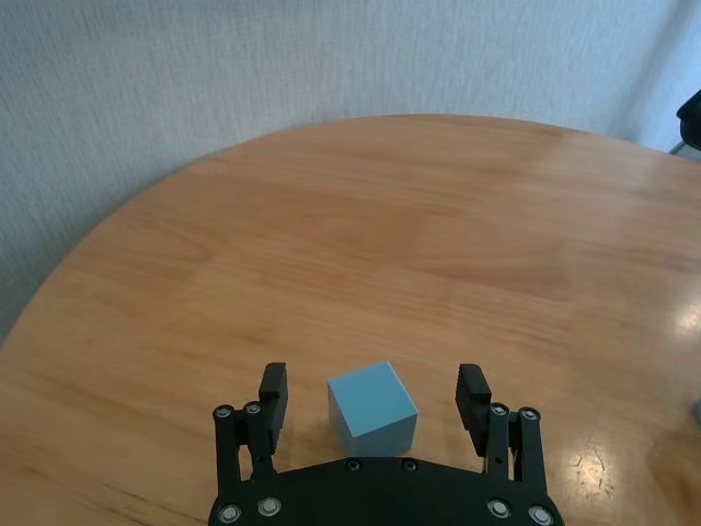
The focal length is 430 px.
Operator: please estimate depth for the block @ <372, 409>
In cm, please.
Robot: 17.9 cm
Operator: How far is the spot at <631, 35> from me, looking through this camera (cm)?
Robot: 106.3 cm
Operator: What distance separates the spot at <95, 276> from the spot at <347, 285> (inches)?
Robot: 6.9 in
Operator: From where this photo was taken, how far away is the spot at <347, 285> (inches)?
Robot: 11.2 in
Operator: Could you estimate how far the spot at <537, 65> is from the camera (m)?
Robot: 0.815 m
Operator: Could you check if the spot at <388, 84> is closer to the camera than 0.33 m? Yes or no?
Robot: no
